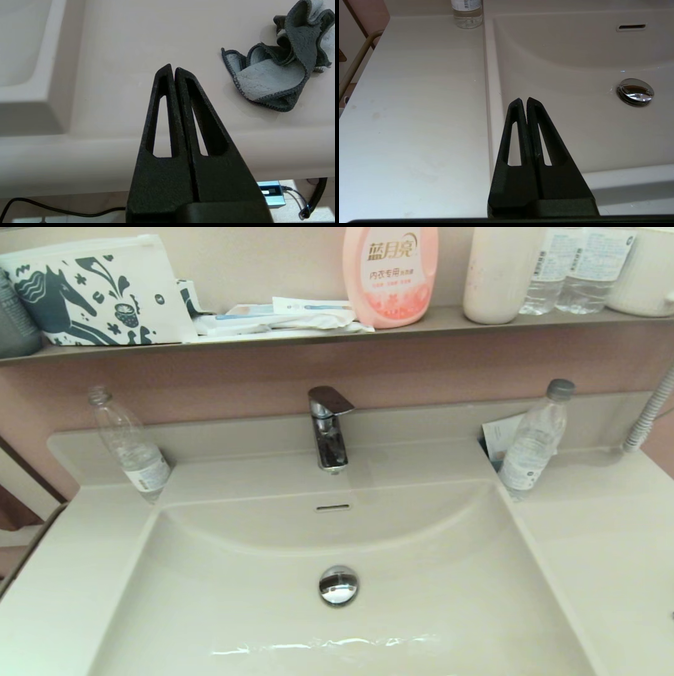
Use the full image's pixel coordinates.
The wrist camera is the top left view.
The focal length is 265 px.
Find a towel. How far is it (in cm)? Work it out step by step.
Pixel: (282, 59)
Endpoints: (237, 90), (325, 36)
Size in pixels = √((325 - 237)² + (90 - 36)²) = 103 px
Real size ≈ 10.6 cm
Distance from the camera = focal length · real size / size in pixels = 265 · 10.6 / 103 = 27.3 cm
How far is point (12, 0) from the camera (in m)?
0.408
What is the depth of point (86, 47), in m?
0.314
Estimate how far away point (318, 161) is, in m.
0.257
